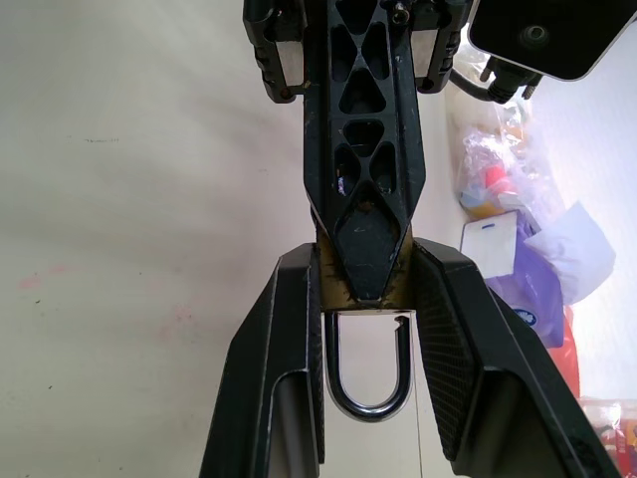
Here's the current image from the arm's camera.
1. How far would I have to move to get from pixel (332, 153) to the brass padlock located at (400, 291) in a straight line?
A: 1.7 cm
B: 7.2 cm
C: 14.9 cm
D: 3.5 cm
D
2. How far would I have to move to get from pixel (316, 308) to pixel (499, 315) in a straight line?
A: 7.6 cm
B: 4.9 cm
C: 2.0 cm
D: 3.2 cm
D
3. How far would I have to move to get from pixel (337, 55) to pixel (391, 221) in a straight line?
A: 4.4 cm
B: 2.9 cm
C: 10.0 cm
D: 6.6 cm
A
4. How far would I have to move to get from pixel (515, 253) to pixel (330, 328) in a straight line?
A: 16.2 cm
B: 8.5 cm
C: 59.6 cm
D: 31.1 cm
D
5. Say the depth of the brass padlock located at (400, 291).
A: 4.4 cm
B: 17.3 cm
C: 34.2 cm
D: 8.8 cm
D
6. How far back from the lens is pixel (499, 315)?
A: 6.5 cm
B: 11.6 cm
A
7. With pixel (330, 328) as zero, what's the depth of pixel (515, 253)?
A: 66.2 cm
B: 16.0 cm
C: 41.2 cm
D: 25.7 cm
D
